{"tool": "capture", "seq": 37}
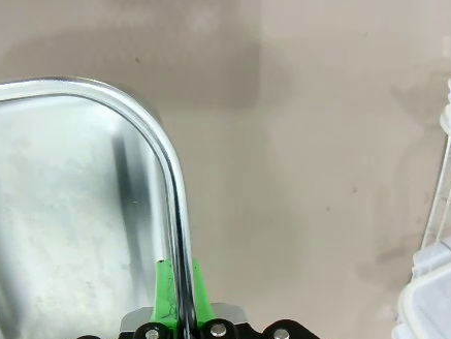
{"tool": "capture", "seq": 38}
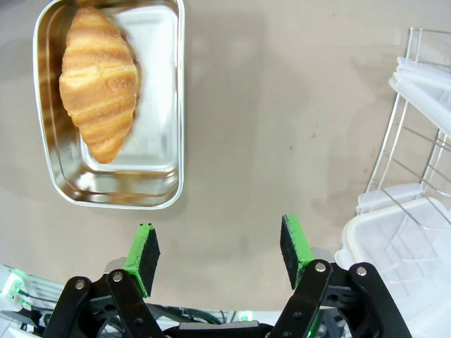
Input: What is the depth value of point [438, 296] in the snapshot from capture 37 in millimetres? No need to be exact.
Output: 284mm
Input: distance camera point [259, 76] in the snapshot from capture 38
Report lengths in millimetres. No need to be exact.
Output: 223mm
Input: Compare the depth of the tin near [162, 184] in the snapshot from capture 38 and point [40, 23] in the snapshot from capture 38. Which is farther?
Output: the tin near [162, 184] in the snapshot from capture 38
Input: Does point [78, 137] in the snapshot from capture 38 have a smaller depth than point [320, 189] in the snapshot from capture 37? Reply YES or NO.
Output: YES
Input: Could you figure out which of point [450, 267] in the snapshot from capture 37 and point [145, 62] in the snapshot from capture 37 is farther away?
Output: point [450, 267] in the snapshot from capture 37
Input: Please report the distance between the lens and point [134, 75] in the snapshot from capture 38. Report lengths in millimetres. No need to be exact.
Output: 197mm
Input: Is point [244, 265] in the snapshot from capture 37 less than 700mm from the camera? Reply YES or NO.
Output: YES
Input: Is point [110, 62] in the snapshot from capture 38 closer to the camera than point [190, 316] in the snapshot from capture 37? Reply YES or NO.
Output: NO
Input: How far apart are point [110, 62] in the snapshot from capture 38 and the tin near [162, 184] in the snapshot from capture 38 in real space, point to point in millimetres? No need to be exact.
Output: 129mm
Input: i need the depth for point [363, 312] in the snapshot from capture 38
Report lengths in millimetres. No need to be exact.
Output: 79mm
